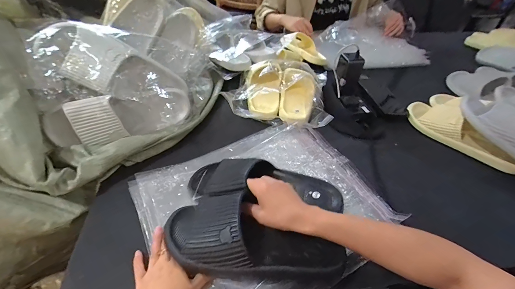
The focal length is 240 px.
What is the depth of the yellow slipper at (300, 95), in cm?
64.4
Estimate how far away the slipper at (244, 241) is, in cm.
35.1
